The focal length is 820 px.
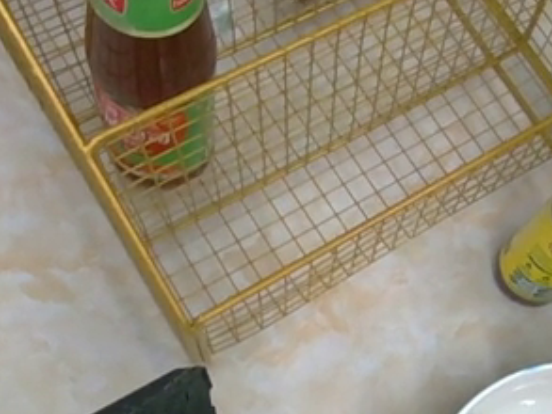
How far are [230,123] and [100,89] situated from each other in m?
0.129

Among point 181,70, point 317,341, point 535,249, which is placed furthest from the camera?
point 317,341

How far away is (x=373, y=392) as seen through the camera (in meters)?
0.442

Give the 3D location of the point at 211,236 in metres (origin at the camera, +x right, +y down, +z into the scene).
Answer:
(-0.034, 0.017, 0.471)

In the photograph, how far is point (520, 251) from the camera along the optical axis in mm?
422

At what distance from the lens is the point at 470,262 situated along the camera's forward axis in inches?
18.47

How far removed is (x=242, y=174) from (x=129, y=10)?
173 mm

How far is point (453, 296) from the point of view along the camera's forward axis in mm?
461

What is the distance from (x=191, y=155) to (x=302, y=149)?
90mm

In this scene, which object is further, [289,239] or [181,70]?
[289,239]

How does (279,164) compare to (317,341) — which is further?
(279,164)

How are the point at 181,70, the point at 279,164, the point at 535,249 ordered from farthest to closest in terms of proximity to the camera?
the point at 279,164 > the point at 535,249 > the point at 181,70

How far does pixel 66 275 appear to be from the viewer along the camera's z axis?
0.465 m

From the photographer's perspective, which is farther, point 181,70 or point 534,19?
point 534,19

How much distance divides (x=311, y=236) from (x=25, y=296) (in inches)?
6.10

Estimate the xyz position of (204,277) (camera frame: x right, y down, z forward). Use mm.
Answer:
(-37, 40, 463)

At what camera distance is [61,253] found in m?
0.470

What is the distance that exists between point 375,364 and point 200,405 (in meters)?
0.313

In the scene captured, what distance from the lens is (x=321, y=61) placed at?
51.1cm

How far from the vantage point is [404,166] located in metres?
0.489

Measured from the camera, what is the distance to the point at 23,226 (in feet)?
1.559

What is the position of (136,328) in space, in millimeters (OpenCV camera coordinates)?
(-73, 66, 455)

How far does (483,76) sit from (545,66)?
0.131ft
